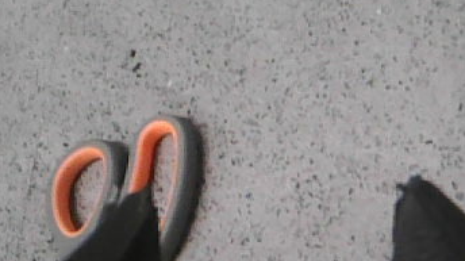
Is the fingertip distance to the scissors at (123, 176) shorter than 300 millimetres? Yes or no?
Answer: yes
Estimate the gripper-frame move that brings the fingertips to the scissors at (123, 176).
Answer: left by 70 millimetres, then down by 87 millimetres, then forward by 166 millimetres
